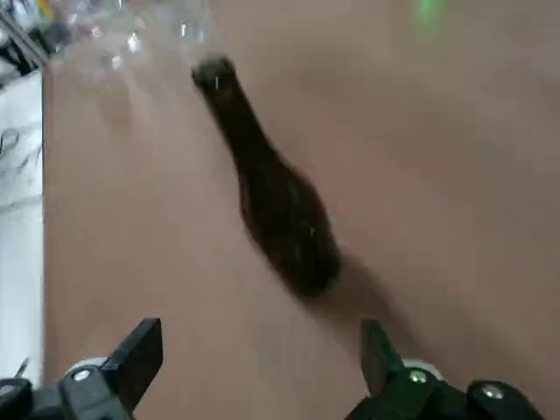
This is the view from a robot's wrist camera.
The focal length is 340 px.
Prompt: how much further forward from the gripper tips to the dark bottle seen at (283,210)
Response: To be level with the dark bottle seen at (283,210), the gripper must still advance 172 mm.

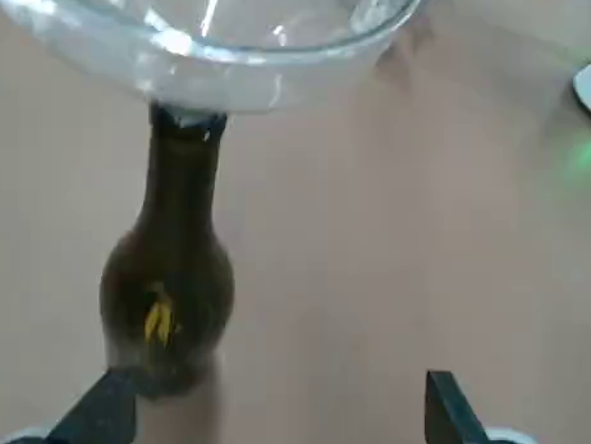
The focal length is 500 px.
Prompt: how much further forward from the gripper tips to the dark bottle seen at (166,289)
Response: To be level with the dark bottle seen at (166,289), the gripper must still advance 103 mm.

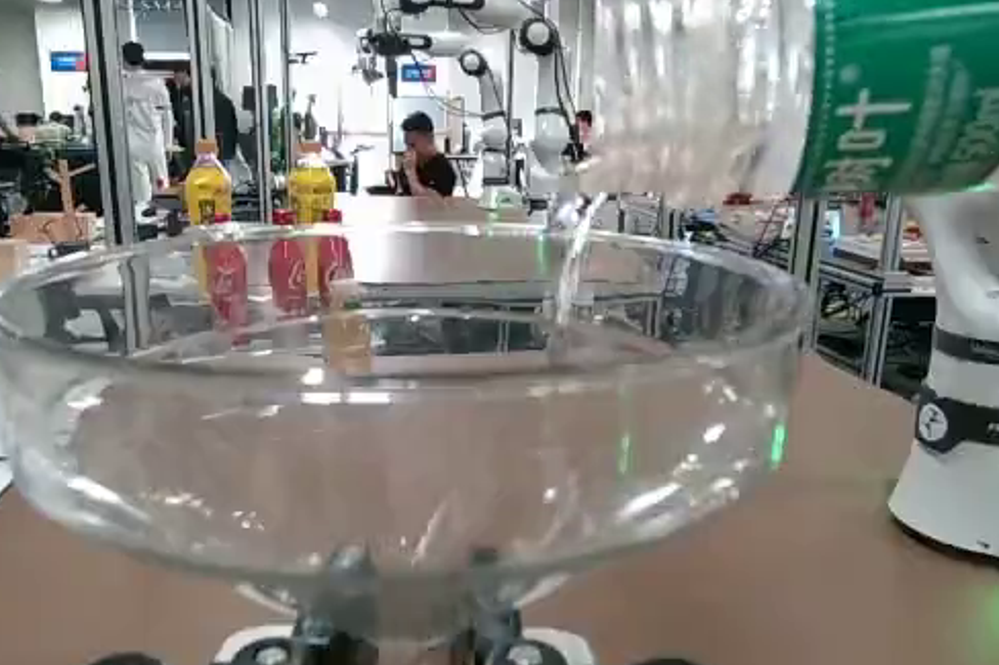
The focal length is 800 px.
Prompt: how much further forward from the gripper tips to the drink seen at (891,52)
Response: To be level with the drink seen at (891,52), the gripper must still advance 80 mm.

